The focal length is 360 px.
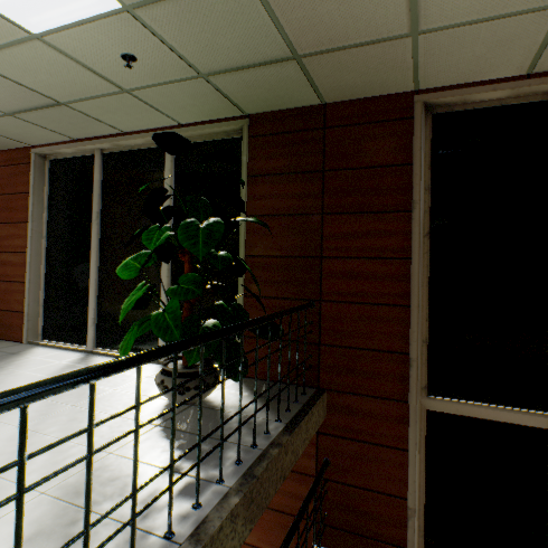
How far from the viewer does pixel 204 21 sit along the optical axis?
2.73 meters

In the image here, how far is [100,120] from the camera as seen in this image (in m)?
4.81

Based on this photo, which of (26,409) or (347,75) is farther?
(347,75)

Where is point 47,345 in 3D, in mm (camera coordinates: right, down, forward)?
(-3617, 1121, 5878)

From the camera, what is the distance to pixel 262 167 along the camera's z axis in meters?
4.39

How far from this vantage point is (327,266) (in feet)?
13.4

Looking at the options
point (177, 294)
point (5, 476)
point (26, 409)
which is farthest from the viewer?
point (177, 294)

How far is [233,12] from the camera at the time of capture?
2.61 meters

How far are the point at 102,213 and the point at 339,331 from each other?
412 centimetres

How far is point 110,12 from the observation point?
269cm

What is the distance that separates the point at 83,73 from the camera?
358 centimetres

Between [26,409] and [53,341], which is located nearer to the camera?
[26,409]

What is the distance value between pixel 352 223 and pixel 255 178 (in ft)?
4.45

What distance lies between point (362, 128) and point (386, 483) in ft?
12.7

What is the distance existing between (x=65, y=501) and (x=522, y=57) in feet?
15.6

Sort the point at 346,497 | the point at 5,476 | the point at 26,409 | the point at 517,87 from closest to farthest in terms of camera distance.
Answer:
the point at 26,409
the point at 5,476
the point at 517,87
the point at 346,497

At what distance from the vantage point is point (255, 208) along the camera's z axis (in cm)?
444

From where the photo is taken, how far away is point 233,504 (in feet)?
7.05

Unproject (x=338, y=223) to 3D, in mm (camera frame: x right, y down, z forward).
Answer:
(738, -588, 4038)

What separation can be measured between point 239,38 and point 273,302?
9.00ft

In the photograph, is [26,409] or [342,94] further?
[342,94]

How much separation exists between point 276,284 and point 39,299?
4398 millimetres

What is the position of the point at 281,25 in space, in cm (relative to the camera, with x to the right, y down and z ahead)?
(6, -198, 275)
